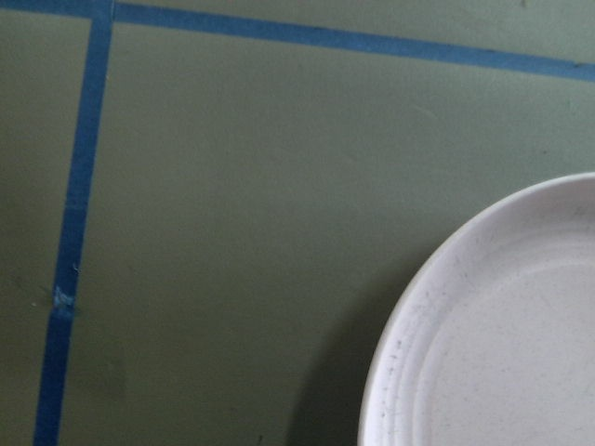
| the surface at (53, 296) observed depth | 18.7 cm |
| camera depth of the surface at (30, 250) | 18.8 cm |
| the surface at (496, 227) to the surface at (281, 334) dist | 10.4 cm |
| the surface at (93, 299) to the surface at (125, 224) dist | 3.5 cm |
| real distance the surface at (30, 250) to the surface at (65, 334) | 4.0 cm |
